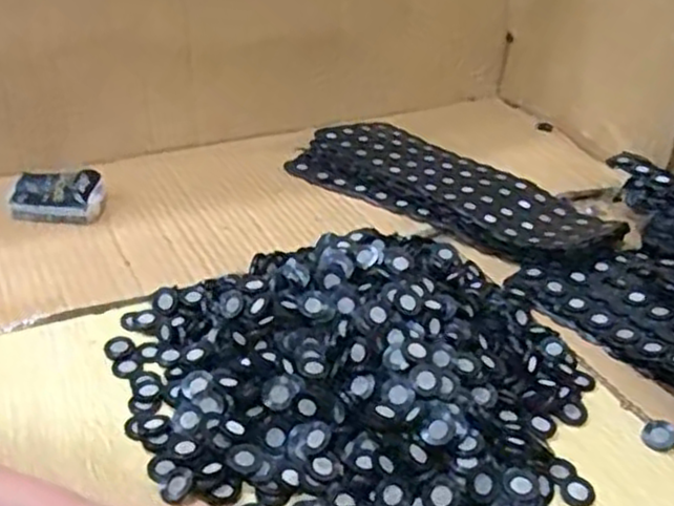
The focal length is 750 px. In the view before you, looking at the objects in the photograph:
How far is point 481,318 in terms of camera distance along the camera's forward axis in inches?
19.35

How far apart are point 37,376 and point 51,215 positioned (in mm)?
180

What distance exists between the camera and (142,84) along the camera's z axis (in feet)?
2.225

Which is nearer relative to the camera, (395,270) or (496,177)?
(395,270)

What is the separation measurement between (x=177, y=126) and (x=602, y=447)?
471 millimetres

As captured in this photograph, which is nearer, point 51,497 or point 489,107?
point 51,497

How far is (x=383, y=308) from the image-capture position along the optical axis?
1.501 feet

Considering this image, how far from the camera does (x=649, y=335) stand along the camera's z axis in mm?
492

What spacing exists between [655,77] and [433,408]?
1.486 ft

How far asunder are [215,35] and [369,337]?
37.3 centimetres

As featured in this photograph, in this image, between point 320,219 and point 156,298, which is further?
point 320,219

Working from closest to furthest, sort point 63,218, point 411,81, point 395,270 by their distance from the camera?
point 395,270 < point 63,218 < point 411,81

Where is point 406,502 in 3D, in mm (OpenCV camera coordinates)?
(36, 127, 375)

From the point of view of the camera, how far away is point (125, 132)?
26.90 inches

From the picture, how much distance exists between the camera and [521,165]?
0.723 m

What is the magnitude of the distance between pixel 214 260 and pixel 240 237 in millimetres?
38

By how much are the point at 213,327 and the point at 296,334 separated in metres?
0.061

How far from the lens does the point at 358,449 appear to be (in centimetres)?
39.4

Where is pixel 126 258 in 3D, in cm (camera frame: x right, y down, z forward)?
(-15.7, 0.5, 56.2)

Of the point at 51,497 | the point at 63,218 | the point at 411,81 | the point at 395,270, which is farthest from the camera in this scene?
the point at 411,81

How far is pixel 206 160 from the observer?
28.20 inches

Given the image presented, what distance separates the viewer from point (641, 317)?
19.96 inches

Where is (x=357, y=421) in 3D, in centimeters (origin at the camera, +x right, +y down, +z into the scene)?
(1.1, 9.2, 40.4)
